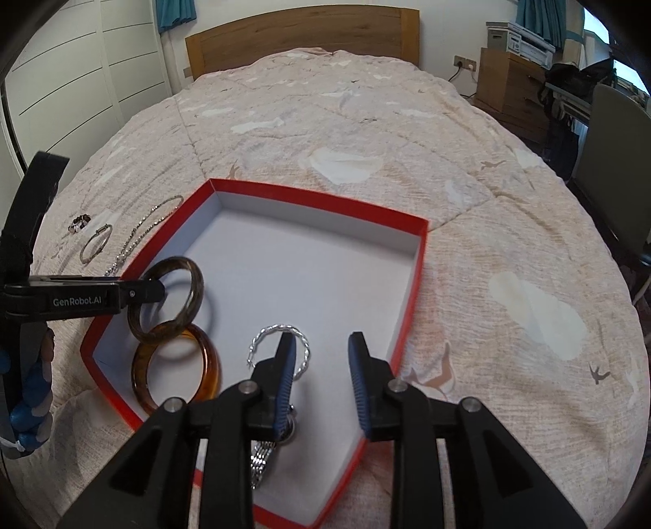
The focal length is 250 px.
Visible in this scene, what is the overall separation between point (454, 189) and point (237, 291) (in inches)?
9.68

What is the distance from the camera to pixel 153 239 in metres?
0.18

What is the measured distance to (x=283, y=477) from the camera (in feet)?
0.34

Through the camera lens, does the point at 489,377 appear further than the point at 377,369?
Yes

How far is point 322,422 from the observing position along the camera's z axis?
0.13m

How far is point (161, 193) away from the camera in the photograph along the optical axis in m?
0.28

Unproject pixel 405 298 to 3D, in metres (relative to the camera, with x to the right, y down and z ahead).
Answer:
(0.057, 0.017, 0.166)

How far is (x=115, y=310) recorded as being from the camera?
12.6 cm

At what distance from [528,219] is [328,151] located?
0.27m

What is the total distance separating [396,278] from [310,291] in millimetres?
64

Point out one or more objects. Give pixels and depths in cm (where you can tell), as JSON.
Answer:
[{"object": "wooden headboard", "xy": [301, 36]}, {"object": "silver chain", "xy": [260, 460]}, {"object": "wardrobe", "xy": [81, 81]}, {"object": "red box", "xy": [317, 195], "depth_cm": 18.8}, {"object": "twisted silver ring", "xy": [303, 346]}, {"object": "dark bangle", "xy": [195, 280]}]

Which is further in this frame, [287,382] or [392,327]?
[392,327]

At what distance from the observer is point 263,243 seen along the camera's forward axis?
8.24 inches

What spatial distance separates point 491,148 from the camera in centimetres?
31.0

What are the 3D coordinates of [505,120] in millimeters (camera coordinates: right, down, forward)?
(1075, -906, 958)

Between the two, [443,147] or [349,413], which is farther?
[443,147]

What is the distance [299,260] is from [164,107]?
1199 mm

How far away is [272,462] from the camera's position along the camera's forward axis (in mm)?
111
